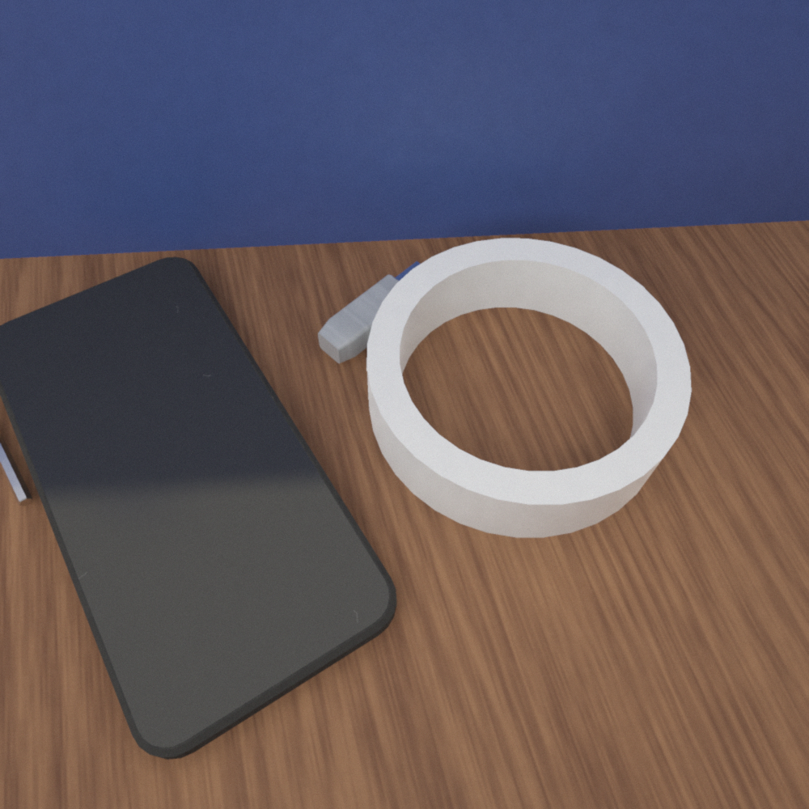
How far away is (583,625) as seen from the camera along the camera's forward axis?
0.621ft

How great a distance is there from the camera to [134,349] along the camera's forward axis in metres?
0.225

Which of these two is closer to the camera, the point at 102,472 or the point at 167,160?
the point at 102,472

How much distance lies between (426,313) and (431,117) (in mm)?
61

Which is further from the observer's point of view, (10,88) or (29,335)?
(29,335)

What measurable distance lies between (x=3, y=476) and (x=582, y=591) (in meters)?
0.174

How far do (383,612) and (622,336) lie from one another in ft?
0.381

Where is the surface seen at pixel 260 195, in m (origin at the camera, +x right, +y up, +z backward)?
(-0.049, 0.072, -0.239)

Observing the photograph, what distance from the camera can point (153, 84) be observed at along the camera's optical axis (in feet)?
0.662

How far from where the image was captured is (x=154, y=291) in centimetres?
23.7

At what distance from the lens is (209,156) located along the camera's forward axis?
22.4 cm

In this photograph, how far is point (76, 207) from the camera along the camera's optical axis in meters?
0.238

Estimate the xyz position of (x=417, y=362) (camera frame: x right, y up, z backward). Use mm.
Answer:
(4, 14, -234)

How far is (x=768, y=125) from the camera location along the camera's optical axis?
0.231 metres

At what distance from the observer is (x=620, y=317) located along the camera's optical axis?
0.222m

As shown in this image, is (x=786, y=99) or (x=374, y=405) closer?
(x=374, y=405)

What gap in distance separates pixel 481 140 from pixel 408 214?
39 mm
